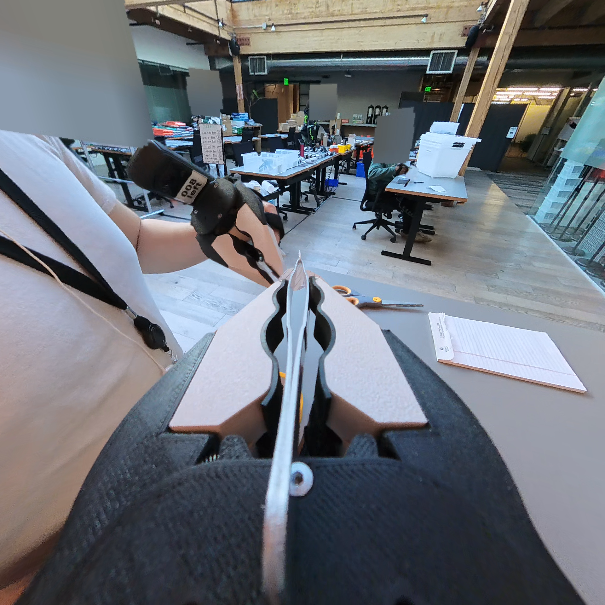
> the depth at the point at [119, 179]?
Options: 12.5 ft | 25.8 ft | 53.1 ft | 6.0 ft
12.5 ft
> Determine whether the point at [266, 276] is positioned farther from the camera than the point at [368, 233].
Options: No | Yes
No
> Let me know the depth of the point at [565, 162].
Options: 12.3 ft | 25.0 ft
12.3 ft
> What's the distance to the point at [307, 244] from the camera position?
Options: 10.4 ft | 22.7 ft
10.4 ft
